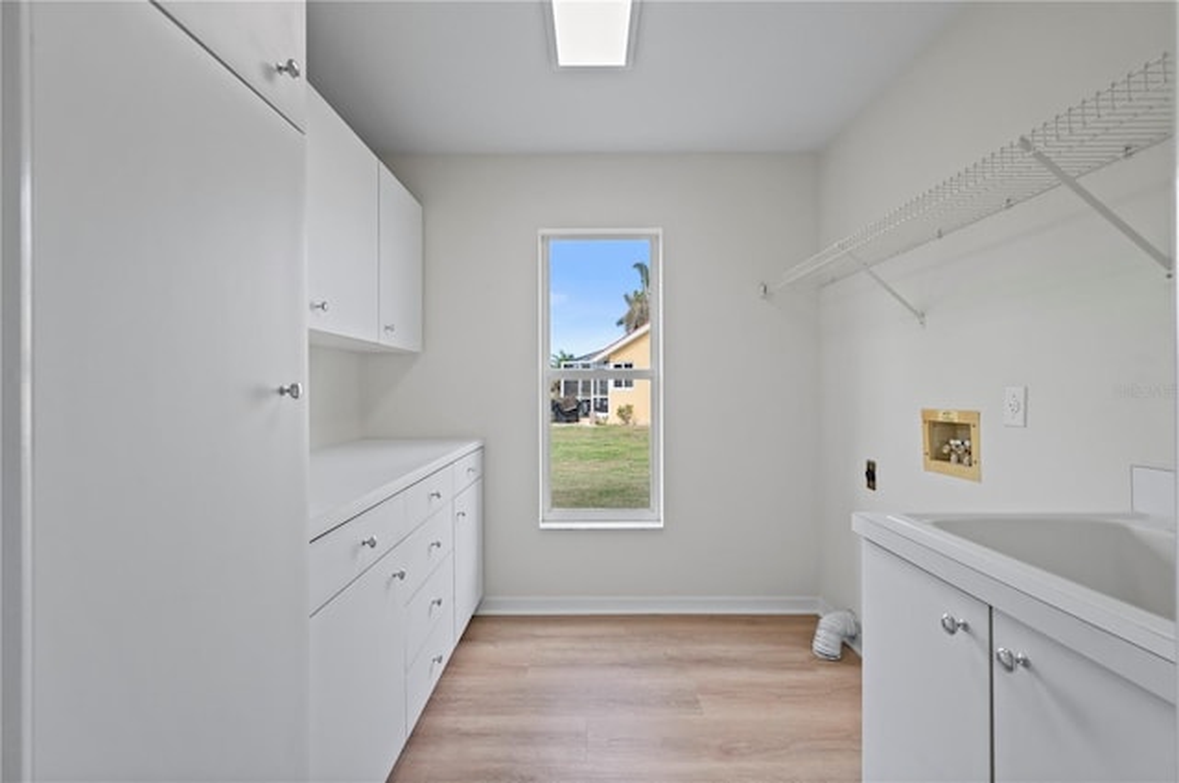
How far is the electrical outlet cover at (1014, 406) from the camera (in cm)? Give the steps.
Endpoints: (1014, 386), (1014, 427)
Actual span ≈ 11.6 cm
Apparent span = 427 - 386 = 41 px
Focal length ≈ 610 px
Distance from the camera = focal length × actual span / apparent span = 610 × 11.6 / 41 = 172.6 cm
